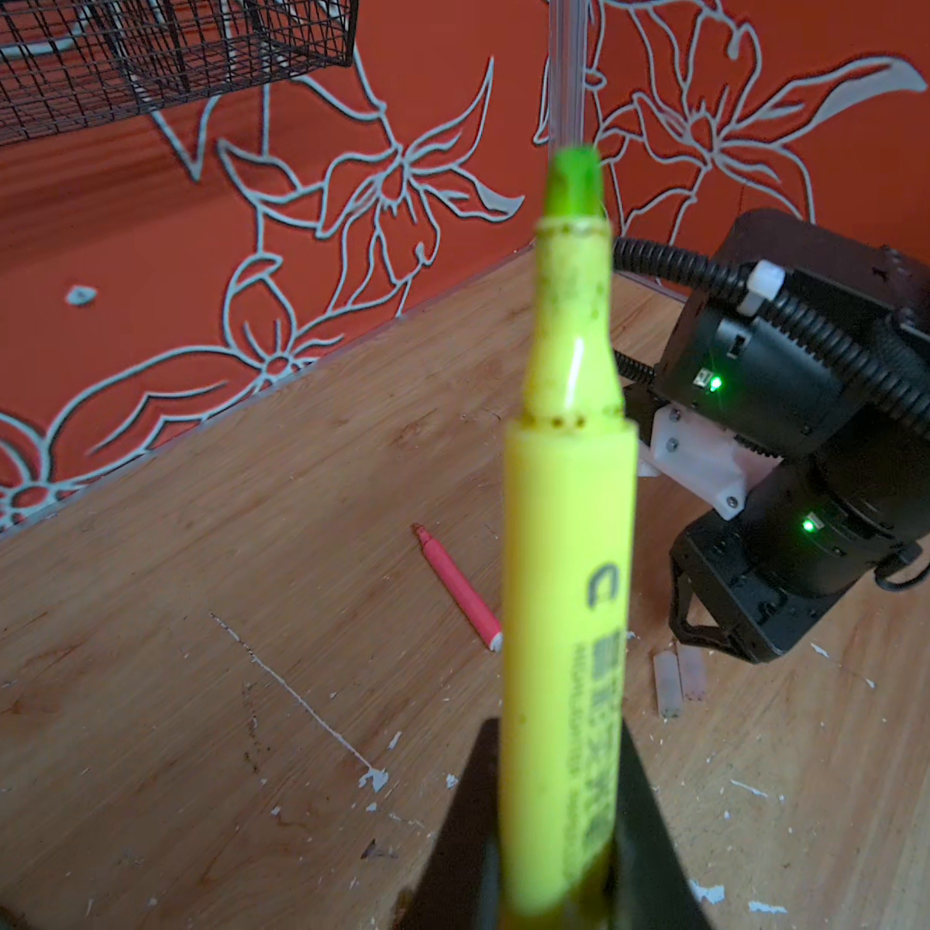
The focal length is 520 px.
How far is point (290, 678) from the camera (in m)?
0.351
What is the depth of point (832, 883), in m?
0.277
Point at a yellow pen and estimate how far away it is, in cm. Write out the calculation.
Position in the image: (570, 525)
Edge pixels: (504, 537), (631, 539)
Size in pixels = sqrt((631 - 504)**2 + (539 - 537)**2) = 127 px
Actual size ~ 1.4 cm
Distance = focal length * actual size / size in pixels = 520 * 1.4 / 127 = 5.7 cm
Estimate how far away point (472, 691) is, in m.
0.345
